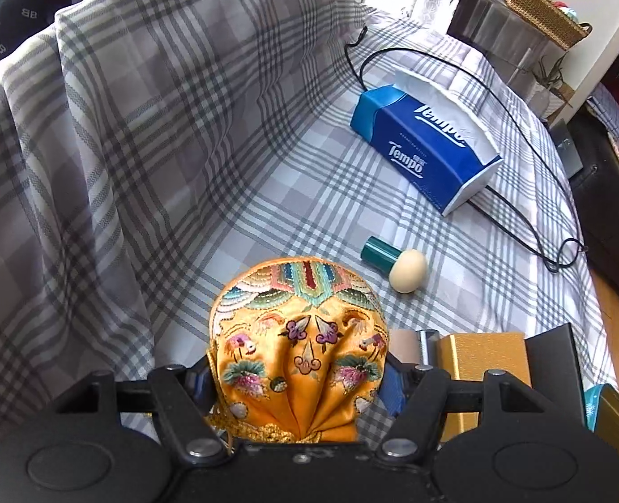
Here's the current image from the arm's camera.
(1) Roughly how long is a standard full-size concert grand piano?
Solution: About 2.7 metres (9 feet)
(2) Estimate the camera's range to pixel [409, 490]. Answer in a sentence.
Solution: From the viewpoint of this photo, pixel [409, 490] is 0.046 m away.
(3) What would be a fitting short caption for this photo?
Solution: Gripper at an embroidered pouch
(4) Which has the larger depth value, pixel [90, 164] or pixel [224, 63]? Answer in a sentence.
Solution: Out of pixel [90, 164] and pixel [224, 63], the one further from the camera is pixel [224, 63].
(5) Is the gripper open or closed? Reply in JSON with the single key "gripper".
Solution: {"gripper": "open"}
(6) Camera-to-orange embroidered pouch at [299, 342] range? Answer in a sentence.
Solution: The picture puts the orange embroidered pouch at [299, 342] at a depth of 0.113 m.
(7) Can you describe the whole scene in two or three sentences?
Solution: A black gripper reaches over a surface covered in grey and white plaid fabric, with a shiny orange embroidered pouch between its fingers. Nearby are a blue Tempo tissue pack, a small item with a green end and a cream rounded end, and some boxes. A black cable runs across the fabric behind them.
